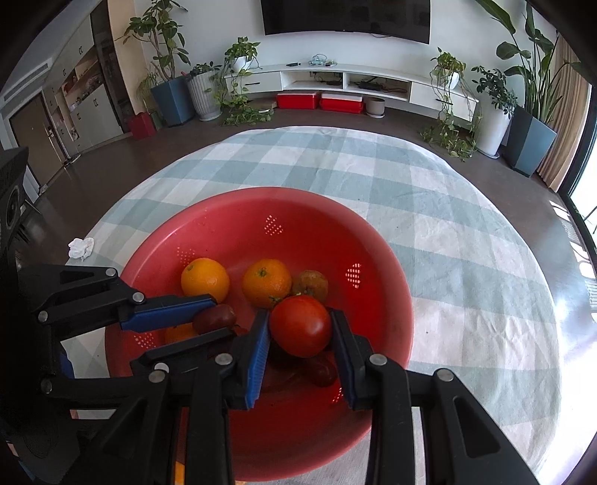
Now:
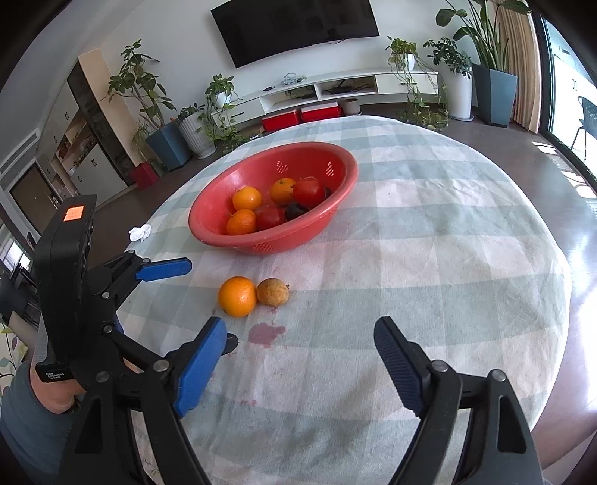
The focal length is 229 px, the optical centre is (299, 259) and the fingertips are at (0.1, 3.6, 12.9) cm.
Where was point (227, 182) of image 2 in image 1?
[181, 237]
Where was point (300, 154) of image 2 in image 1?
[305, 217]
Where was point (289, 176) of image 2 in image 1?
[280, 255]
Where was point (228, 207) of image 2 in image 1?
[176, 284]
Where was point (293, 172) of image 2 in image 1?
[288, 246]
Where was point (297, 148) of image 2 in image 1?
[302, 205]
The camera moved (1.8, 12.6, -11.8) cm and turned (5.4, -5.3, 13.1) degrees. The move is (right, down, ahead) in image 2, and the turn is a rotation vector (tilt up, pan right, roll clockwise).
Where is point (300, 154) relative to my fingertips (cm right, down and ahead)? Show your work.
In image 1: (305, 217)
Lens distortion: too large to triangulate
Depth by eye ≈ 29.2 cm
Right of the camera ≈ 0.2 cm
Down from the camera ≈ -14.4 cm
From the fingertips = (right, down, depth) - fingertips = (0.2, -14.4, 29.2) - (0.1, 3.6, 12.9) = (0.1, -18.0, 16.3) cm
Between the fingers? no
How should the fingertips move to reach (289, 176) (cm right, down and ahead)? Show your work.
In image 1: (280, 255)
Lens distortion: small
With the camera's turn undone = (280, 255) rotated by (-5.4, 5.3, -13.1) degrees = (303, 278)
Disparity in y = 278 - 176 = 102 px
Pixels from centre = 278 - 259 = 19 px
Depth = (focal length × move down - pixels from centre × move ahead) / disparity = (229 × 12.6 - 19 × (-11.8)) / 102 = (2885.4 - (-224.2)) / 102 = 3109.6 / 102 = 30.5 cm
Right of the camera ≈ -1.4 cm
Down from the camera ≈ -11.6 cm
From the fingertips = (right, down, depth) - fingertips = (-1.4, -11.6, 30.5) - (0.1, 3.6, 12.9) = (-1.5, -15.2, 17.6) cm
Between the fingers? no
